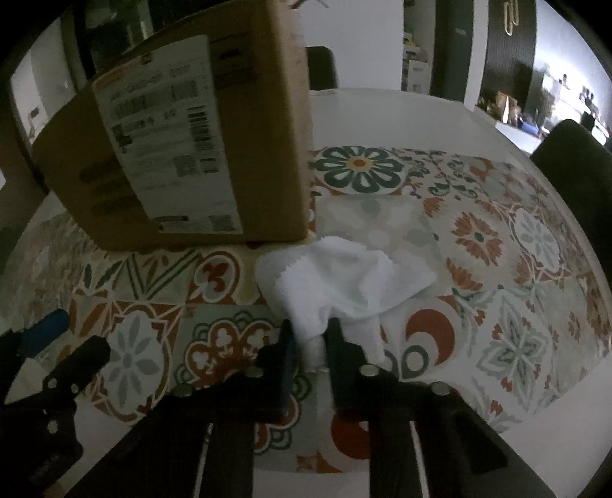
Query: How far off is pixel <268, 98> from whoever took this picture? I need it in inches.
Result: Roughly 3.2 in
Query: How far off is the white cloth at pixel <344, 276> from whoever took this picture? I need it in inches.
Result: Roughly 5.4 in
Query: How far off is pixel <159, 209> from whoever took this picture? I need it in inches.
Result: Roughly 5.4 in
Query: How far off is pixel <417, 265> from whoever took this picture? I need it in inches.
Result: Roughly 5.8 in
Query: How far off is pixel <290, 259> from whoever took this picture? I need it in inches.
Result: Roughly 5.3 in
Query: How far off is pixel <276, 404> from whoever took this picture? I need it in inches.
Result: Roughly 2.5 in
